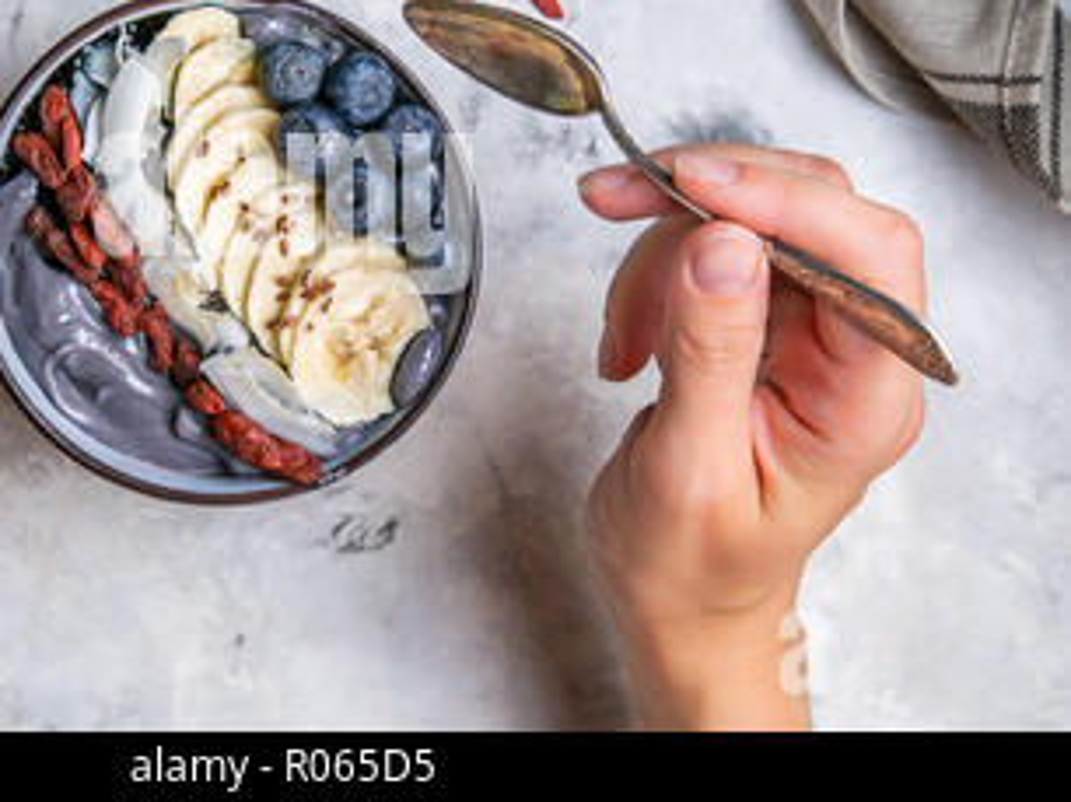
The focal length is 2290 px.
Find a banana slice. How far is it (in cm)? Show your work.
Location: (355, 344)
Edges: (323, 415), (393, 271)
Size in the image = √((393 − 323)² + (415 − 271)²) = 160 px
Real size ≈ 4.0 cm
Depth = focal length × real size ÷ size in the image = 2290 × 4.0 ÷ 160 = 57.2 cm
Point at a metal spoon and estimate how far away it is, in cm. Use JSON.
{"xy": [586, 89], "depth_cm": 57.1}
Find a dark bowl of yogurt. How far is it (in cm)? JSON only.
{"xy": [117, 369], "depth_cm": 57.5}
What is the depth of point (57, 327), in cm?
57.3
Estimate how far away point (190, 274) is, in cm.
57.3
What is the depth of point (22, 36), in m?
0.638
